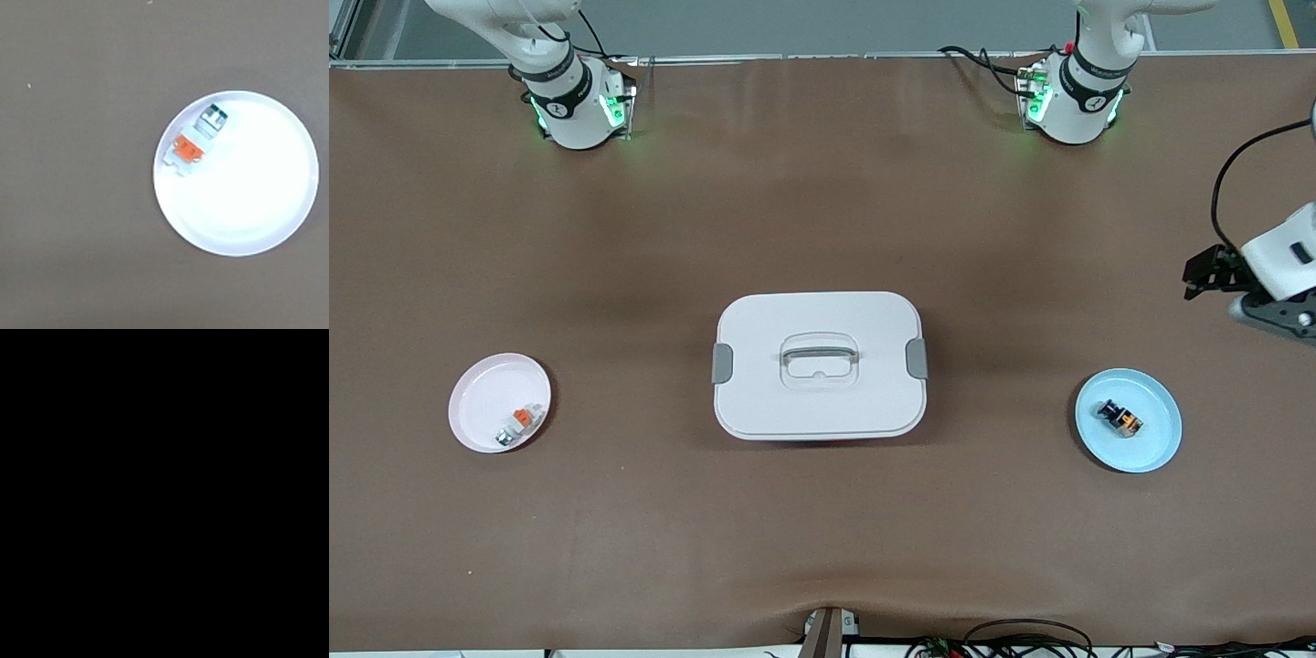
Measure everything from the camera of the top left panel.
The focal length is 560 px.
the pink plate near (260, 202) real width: 187 millimeters.
